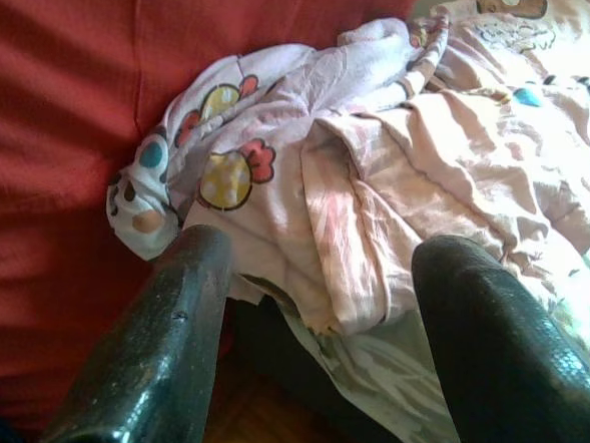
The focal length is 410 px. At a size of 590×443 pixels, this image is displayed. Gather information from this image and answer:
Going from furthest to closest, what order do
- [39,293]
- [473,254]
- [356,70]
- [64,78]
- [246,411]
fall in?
1. [246,411]
2. [356,70]
3. [39,293]
4. [64,78]
5. [473,254]

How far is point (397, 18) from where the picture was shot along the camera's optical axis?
0.762 m

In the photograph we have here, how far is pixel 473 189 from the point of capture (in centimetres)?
41.1

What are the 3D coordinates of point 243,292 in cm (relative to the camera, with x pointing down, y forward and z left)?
(8.7, 49.2, 6.3)

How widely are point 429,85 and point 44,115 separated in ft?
1.771

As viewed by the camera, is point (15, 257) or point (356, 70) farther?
point (356, 70)

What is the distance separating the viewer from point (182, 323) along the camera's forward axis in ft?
0.201

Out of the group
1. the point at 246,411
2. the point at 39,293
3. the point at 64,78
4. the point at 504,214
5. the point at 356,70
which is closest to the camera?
the point at 64,78

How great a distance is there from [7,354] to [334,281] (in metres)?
0.393

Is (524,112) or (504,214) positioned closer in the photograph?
(504,214)

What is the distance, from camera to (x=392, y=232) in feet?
1.331

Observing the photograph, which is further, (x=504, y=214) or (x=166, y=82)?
(x=166, y=82)

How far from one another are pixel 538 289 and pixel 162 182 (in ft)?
1.301

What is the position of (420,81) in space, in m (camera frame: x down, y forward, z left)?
(-0.204, 0.589, -0.182)

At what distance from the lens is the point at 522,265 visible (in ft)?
1.281

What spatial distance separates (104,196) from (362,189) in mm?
288

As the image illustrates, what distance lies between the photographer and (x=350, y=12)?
635 mm

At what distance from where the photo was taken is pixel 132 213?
1.432ft

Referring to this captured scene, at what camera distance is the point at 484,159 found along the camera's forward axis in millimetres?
436

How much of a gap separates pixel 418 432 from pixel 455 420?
0.483m

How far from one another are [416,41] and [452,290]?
781 mm

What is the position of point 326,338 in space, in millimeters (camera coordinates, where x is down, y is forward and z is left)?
(149, 510, -39)

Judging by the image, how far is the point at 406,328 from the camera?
1.393 ft
